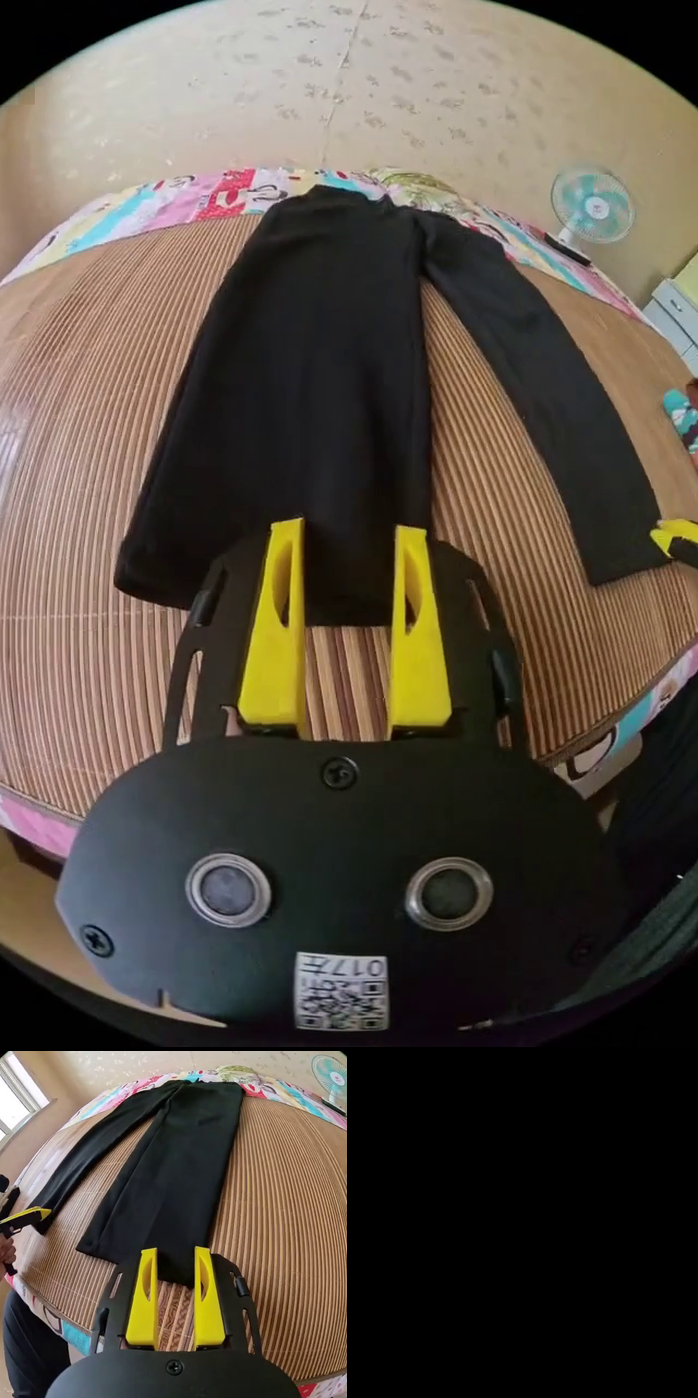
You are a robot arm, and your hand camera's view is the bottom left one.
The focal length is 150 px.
The z-distance from the camera to the spot at pixel (x=162, y=1196) is 186 mm.
The z-distance from the camera to the bamboo mat @ (x=289, y=1218) is 140 mm.
The z-distance from the camera to the spot at pixel (x=232, y=1252) is 135 mm.
The z-distance from the camera to the spot at pixel (x=244, y=1189) is 170 mm.
